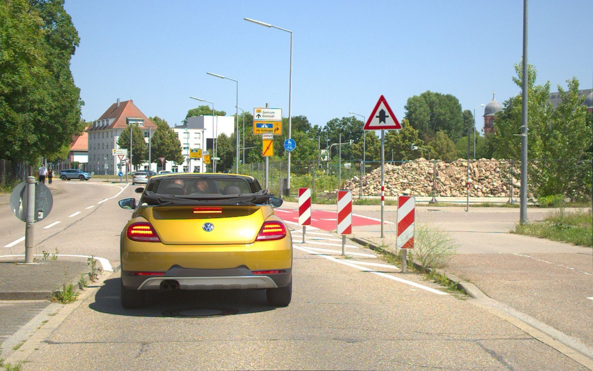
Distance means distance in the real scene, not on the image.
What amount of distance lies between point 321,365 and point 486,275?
258 inches

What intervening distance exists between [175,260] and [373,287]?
403 cm

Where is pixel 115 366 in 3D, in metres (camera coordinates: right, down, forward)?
(-1.36, 1.40, 8.04)

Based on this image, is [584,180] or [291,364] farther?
[584,180]

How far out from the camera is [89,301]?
11.9 meters

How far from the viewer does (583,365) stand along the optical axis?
26.7ft

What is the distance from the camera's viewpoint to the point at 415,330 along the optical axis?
32.0 ft

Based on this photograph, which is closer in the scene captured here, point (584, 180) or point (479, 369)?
point (479, 369)

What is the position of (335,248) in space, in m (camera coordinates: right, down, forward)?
(0.76, 1.23, 19.60)

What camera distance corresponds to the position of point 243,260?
32.9ft

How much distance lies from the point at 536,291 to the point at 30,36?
2736 centimetres

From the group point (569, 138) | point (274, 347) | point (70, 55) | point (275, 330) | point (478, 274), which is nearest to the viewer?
point (274, 347)

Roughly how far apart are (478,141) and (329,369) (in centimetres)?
3496

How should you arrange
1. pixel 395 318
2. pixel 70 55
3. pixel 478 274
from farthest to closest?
1. pixel 70 55
2. pixel 478 274
3. pixel 395 318

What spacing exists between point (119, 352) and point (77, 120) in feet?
187

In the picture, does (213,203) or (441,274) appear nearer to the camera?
(213,203)

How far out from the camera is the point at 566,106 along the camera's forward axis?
1819 inches

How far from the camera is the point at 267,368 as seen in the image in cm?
790

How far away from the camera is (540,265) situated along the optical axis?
1546cm

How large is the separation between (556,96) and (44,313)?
38.3 meters

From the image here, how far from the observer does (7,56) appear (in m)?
34.4

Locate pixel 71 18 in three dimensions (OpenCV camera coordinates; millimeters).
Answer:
(-13918, -10133, 66126)

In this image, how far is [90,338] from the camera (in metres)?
9.41
